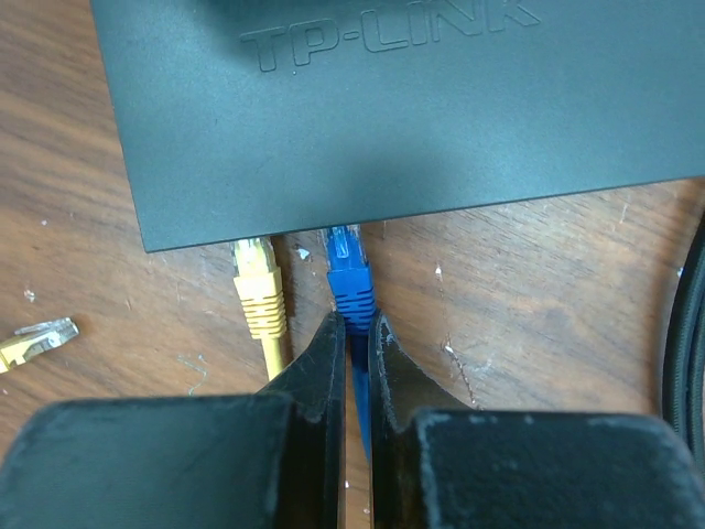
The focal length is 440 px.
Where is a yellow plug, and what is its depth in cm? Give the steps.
Location: (258, 274)
Opposite edges: (245, 311), (283, 305)
Size in the image = sqrt((283 - 245)**2 + (311 - 305)**2) = 38 px
True size ~ 1.2 cm
Distance from the camera = focal length * true size / size in the image = 440 * 1.2 / 38 = 13.9 cm
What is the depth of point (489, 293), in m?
0.15
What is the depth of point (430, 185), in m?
0.12
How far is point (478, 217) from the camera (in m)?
0.14
